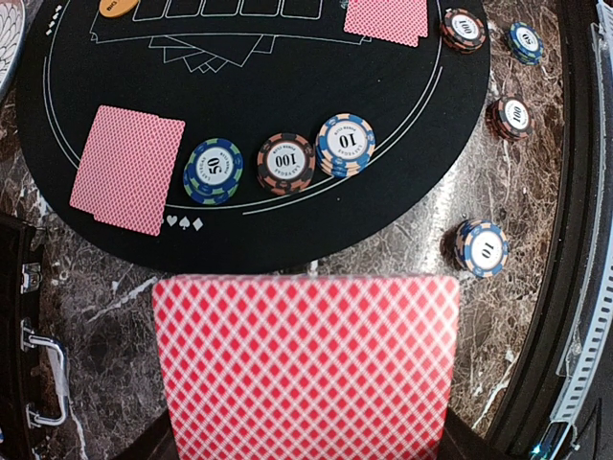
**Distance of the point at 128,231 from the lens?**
Roughly 238 millimeters

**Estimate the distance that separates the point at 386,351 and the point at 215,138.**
Roughly 215 millimeters

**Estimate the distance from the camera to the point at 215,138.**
Roughly 236 millimeters

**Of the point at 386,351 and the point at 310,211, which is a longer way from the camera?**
The point at 310,211

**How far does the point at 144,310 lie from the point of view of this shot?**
Roughly 241 millimeters

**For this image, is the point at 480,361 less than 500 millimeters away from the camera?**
Yes

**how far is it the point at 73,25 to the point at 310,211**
Roughly 315 millimeters

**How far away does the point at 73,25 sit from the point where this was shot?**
Roughly 239 millimeters

